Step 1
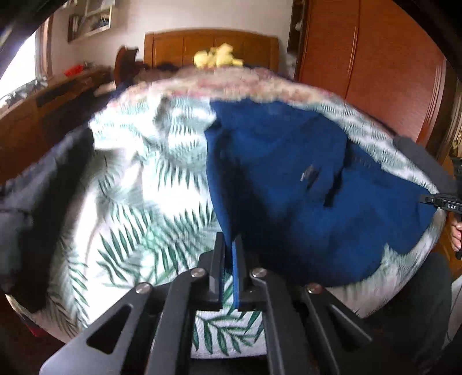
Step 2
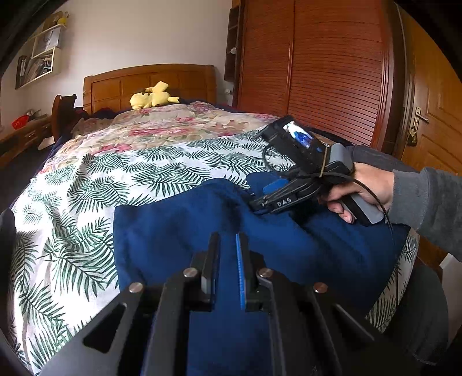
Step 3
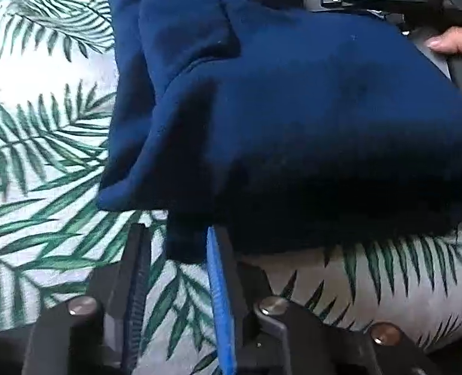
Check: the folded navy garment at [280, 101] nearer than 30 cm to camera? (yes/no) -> yes
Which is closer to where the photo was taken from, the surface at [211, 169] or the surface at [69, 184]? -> the surface at [211, 169]
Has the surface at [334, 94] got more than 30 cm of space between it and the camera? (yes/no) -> no
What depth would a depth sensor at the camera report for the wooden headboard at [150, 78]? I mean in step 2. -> about 142.9 cm
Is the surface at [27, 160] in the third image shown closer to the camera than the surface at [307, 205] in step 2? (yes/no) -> yes
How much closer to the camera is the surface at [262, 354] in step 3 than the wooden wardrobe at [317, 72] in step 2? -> 75.3 cm
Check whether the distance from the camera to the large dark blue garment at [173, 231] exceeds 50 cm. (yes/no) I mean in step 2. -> no
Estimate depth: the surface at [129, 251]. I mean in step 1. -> about 15.9 cm
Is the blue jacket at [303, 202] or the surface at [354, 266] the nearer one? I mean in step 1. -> the surface at [354, 266]
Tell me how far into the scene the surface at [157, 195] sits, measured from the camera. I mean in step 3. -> about 13.4 cm
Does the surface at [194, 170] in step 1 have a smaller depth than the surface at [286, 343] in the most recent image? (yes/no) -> no
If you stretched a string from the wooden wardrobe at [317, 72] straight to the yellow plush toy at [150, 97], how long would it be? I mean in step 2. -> about 139.9 cm
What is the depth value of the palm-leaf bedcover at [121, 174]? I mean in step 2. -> about 42.7 cm
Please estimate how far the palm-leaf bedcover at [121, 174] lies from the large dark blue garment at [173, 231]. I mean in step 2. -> about 31.5 cm
